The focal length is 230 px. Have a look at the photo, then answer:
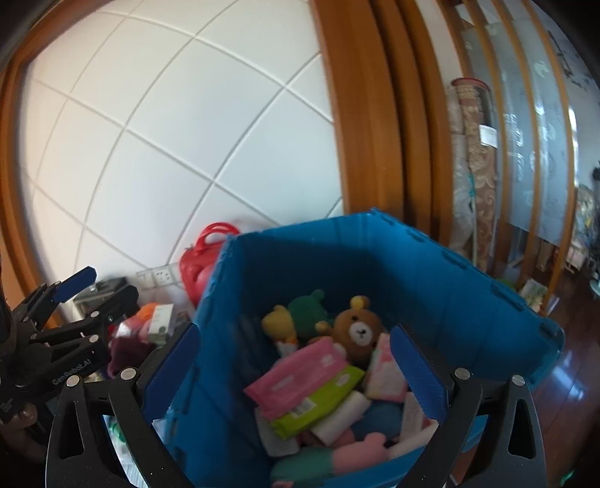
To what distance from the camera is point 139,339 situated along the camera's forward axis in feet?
1.786

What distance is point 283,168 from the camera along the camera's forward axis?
75.7cm

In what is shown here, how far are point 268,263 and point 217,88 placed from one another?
612mm

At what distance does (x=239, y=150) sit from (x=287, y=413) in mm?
735

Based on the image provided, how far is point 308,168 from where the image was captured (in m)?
0.774

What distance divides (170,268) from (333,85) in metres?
0.860

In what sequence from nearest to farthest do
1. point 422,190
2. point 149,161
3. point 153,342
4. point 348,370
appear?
1. point 348,370
2. point 153,342
3. point 149,161
4. point 422,190

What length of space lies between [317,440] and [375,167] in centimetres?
76.5

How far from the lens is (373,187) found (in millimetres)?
744

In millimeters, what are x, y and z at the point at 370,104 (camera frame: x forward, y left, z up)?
(618, -248, 490)

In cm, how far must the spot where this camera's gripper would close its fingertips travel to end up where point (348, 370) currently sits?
26.5

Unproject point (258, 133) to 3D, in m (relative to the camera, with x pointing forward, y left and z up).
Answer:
(0.694, 0.118, 0.405)

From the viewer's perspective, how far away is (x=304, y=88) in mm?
659

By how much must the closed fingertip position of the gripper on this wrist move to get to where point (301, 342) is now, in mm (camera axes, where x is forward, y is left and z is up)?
(433, -16, -186)

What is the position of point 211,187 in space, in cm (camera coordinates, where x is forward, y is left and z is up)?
(72.9, 28.0, 22.6)

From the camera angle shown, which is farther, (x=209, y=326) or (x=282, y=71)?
(x=282, y=71)

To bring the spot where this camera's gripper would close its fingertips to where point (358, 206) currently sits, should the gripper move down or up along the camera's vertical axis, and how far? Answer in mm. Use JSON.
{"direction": "up", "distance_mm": 202}

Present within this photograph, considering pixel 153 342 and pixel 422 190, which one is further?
pixel 422 190

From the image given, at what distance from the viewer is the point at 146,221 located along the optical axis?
71.5 centimetres

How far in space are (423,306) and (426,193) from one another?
0.541m

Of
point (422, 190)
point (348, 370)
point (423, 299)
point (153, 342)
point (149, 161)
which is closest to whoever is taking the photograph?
point (348, 370)

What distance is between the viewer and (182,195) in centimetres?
71.6

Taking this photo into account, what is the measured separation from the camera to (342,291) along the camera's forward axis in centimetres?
68.0

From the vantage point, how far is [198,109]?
61.8 centimetres

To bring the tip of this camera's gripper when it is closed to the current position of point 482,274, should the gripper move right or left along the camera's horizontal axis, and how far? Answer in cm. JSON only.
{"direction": "right", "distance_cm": 25.5}

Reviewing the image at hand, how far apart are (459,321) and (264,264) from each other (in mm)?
482

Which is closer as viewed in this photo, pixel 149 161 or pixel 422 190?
pixel 149 161
